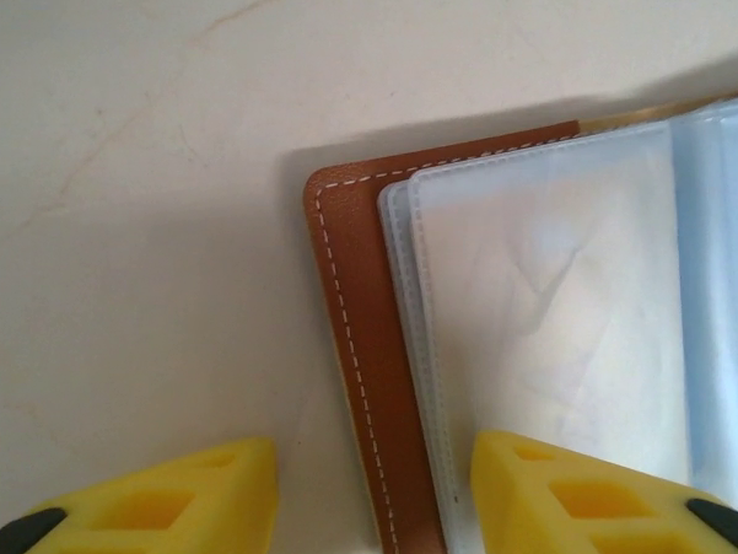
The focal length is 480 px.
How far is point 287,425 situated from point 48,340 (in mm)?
45

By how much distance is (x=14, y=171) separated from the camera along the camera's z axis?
78mm

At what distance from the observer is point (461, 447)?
9.6cm

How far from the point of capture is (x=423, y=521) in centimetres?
9.9

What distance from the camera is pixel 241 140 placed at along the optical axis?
0.087 metres

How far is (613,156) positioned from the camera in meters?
0.096

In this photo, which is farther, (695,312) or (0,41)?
(695,312)

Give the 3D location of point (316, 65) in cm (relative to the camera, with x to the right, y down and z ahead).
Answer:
(-1.0, -3.9, 8.9)

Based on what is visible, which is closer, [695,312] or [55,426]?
[55,426]

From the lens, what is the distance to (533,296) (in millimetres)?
96

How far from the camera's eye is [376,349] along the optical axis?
9.1 centimetres

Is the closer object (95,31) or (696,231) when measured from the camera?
(95,31)

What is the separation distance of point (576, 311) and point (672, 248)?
0.027 m

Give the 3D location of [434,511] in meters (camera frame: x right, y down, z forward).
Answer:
(0.013, 0.048, 0.099)

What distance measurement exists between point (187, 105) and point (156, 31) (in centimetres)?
1.3

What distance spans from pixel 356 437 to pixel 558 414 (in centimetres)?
4.2

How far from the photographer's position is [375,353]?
91 mm

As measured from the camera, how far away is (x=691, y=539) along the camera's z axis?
0.055 m

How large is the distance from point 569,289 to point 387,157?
0.148ft

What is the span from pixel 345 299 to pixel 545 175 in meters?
0.045

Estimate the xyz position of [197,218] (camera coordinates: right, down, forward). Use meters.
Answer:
(-0.031, -0.011, 0.086)
